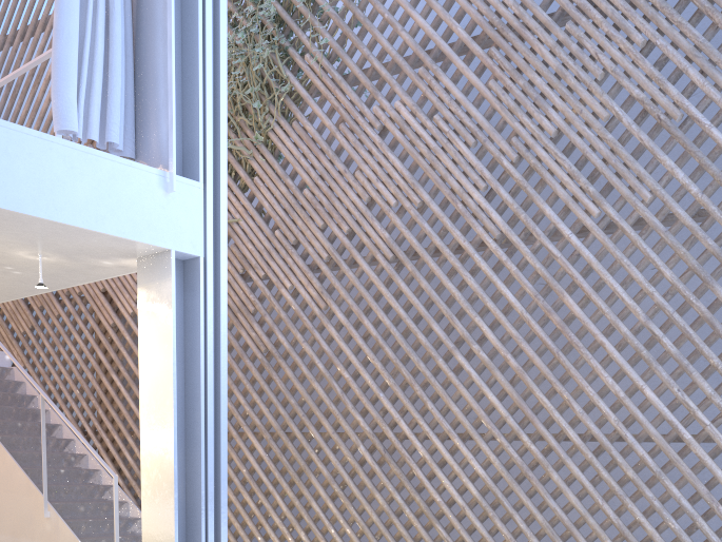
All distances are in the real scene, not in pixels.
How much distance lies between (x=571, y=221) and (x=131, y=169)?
129 inches

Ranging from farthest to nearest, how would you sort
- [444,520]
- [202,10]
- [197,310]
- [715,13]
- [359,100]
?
[444,520] → [359,100] → [715,13] → [202,10] → [197,310]

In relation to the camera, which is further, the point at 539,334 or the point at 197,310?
the point at 539,334

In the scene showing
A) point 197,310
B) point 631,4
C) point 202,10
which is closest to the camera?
point 197,310

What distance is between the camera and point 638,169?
347 cm

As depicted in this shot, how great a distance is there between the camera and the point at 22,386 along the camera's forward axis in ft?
18.6

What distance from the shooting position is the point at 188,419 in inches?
87.9

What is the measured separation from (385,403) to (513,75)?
134 centimetres

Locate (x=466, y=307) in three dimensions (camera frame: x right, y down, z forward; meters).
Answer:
(0.43, 0.14, 3.81)

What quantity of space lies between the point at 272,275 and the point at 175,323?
235 centimetres

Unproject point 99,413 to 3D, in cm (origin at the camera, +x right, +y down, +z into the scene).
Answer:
(-154, 80, 525)

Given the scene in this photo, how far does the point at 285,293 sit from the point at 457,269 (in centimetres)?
97

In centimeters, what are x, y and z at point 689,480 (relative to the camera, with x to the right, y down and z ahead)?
(119, 70, 307)

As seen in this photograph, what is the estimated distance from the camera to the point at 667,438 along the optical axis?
3.21 meters

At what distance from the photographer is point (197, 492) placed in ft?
7.11

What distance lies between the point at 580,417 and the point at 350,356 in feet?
3.88

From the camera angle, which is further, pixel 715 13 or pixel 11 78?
pixel 715 13

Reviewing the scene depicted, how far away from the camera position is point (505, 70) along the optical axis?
3915mm

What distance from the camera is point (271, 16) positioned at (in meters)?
4.76

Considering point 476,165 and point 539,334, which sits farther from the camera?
point 476,165

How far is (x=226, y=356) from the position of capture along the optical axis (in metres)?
2.28

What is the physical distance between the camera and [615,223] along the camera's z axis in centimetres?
348

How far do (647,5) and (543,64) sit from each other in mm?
408
